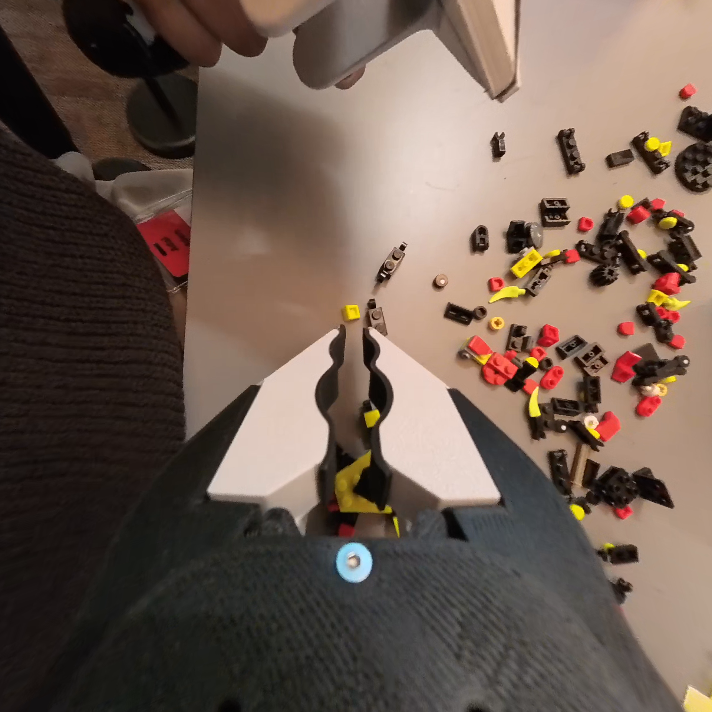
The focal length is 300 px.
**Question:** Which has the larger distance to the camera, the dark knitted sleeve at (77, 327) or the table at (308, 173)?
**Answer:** table

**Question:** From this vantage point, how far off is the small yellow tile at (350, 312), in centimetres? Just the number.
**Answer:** 16.7

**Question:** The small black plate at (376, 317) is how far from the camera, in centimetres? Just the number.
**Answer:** 16.8

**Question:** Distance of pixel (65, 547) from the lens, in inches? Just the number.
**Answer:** 4.7

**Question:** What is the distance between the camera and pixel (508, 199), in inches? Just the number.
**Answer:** 7.3

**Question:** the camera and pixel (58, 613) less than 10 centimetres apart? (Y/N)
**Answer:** N

